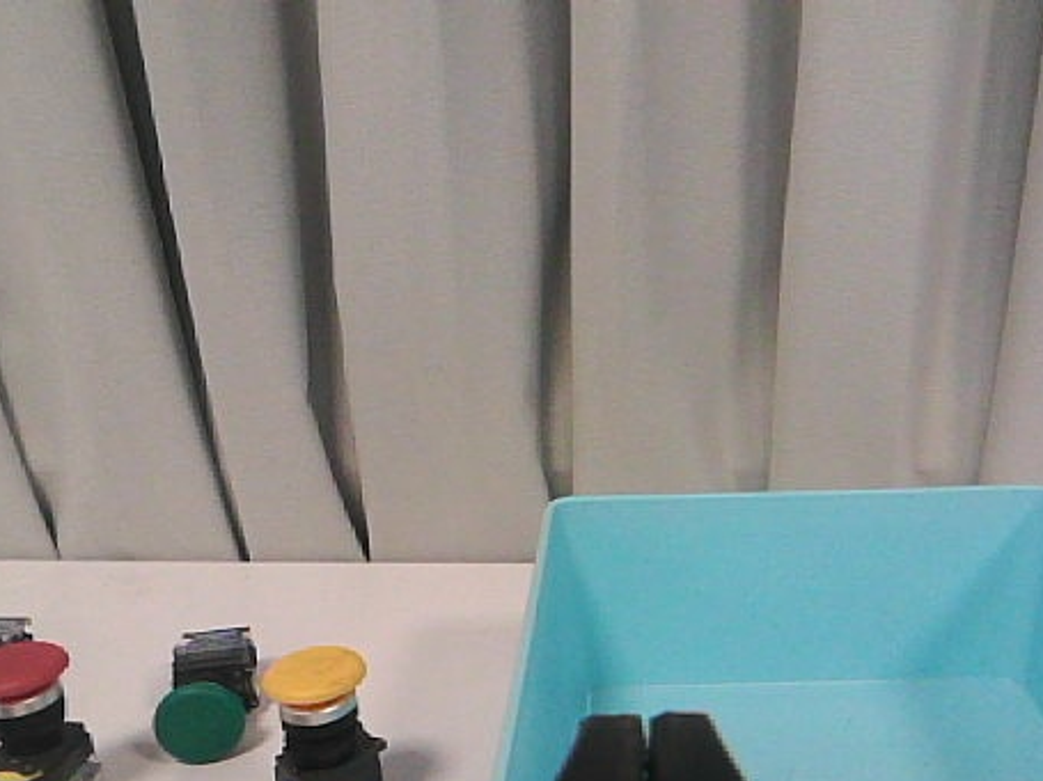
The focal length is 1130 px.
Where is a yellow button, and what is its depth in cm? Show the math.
Location: (310, 676)
Edges: (266, 692), (362, 660)
Span in the image = √((362 - 266)² + (692 - 660)²) = 101 px
Real span ≈ 3.7 cm
Depth = focal length × real span / span in the image = 1130 × 3.7 / 101 = 41.4 cm
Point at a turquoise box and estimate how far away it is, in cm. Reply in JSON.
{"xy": [1032, 779], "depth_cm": 49.4}
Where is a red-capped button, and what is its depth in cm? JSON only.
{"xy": [10, 674], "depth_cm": 44.6}
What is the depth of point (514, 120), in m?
0.578
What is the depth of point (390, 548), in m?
0.709
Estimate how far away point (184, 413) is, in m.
0.665
